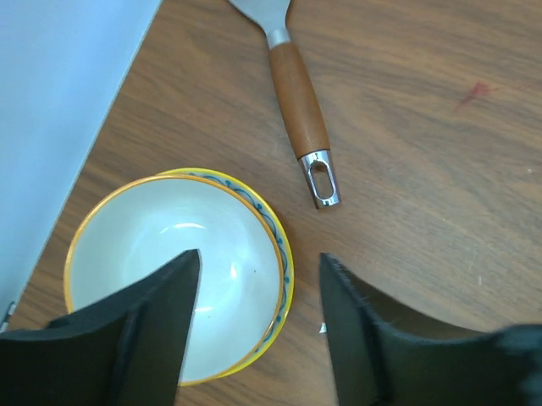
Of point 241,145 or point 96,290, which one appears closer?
point 96,290

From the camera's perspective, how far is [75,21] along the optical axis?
232 millimetres

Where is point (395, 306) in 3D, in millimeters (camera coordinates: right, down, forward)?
(31, 26, 86)

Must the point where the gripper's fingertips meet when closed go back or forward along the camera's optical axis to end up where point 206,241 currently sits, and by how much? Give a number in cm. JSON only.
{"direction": "forward", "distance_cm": 4.8}

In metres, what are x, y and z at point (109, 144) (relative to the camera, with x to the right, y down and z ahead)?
(-0.129, -0.048, 0.254)

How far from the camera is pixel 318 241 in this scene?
0.760 feet

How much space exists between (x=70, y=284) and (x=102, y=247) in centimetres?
2.3

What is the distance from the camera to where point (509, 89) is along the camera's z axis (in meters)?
0.214

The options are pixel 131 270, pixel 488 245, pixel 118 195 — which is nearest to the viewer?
pixel 118 195

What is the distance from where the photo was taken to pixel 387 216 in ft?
0.739

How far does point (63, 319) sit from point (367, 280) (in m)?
0.190

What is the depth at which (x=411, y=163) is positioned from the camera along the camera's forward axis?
0.223m

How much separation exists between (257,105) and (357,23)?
8.9 cm

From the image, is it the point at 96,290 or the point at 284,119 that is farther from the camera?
the point at 284,119

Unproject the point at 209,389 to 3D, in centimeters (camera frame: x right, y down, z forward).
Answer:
(-5.0, 13.7, 24.4)

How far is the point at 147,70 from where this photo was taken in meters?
0.249

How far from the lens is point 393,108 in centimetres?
22.4

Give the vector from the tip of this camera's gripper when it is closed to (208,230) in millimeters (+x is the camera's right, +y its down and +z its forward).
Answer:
(-31, -10, 45)

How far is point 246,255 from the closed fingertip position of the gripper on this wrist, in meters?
0.044

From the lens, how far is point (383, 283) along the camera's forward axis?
0.740ft

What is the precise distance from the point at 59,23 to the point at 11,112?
70mm

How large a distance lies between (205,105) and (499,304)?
24.5cm

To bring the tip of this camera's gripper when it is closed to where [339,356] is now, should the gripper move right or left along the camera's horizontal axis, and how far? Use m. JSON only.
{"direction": "right", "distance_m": 0.028}

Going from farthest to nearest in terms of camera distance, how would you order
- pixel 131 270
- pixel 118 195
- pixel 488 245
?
pixel 488 245 > pixel 131 270 > pixel 118 195

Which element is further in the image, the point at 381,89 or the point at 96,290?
the point at 381,89

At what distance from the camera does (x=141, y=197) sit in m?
0.172
